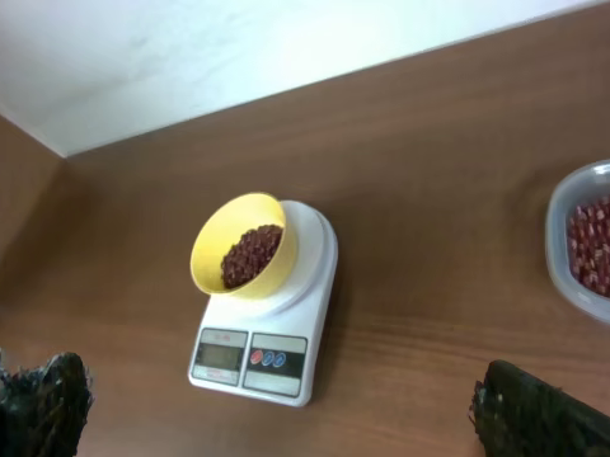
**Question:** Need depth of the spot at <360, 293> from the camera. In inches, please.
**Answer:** 16.6

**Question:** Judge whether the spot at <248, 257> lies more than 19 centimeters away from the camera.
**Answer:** yes

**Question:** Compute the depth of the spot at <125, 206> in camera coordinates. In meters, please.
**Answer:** 0.761

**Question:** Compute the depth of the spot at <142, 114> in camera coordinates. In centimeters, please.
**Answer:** 84.2

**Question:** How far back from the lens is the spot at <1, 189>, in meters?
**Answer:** 0.938

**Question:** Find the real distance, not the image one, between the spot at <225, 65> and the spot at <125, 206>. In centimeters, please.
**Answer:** 31.9

